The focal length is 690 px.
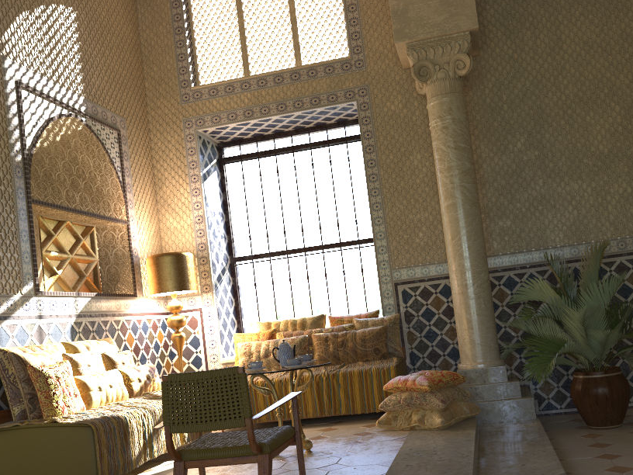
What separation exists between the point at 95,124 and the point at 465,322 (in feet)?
20.3

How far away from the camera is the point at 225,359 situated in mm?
11454

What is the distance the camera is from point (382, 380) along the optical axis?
950 cm

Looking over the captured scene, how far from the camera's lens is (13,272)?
26.6ft

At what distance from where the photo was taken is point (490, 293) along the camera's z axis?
9.84 meters

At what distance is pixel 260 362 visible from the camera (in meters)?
7.97

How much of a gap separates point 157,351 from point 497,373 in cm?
542

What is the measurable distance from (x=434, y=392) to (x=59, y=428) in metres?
4.26

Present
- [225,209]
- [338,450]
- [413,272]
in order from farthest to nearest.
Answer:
1. [225,209]
2. [413,272]
3. [338,450]

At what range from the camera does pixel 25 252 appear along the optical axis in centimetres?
837

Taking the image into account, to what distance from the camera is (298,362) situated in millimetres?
7559

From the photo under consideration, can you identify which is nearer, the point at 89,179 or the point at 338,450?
the point at 338,450

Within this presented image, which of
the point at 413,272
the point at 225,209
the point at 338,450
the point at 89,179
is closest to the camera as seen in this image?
the point at 338,450

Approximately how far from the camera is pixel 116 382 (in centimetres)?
838

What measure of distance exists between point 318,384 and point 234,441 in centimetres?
474

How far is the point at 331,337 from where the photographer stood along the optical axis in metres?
10.4

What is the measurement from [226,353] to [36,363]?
4540mm

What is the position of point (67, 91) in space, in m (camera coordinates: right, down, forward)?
(-3.46, -2.01, 9.85)

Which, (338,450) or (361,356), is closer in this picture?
(338,450)

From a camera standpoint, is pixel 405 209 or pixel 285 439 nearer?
pixel 285 439

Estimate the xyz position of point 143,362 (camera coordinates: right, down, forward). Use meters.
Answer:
(-2.69, 1.94, 10.70)

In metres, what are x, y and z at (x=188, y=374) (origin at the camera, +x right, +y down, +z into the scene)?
(-0.89, 0.95, 4.78)

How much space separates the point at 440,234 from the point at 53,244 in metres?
5.68
